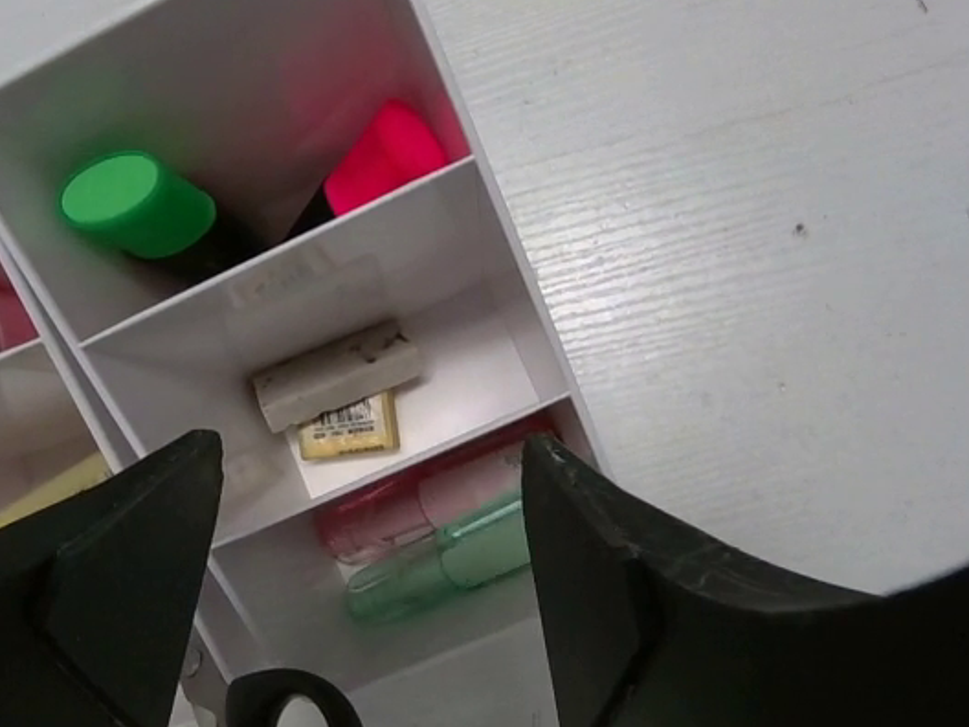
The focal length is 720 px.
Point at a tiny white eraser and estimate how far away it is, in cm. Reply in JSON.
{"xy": [336, 375], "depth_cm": 23.7}
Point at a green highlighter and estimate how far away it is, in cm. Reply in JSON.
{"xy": [483, 546], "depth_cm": 23.4}
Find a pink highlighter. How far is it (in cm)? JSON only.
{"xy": [397, 149], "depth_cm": 18.7}
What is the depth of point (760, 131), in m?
0.245
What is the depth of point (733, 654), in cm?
5.5
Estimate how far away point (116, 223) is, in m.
0.166
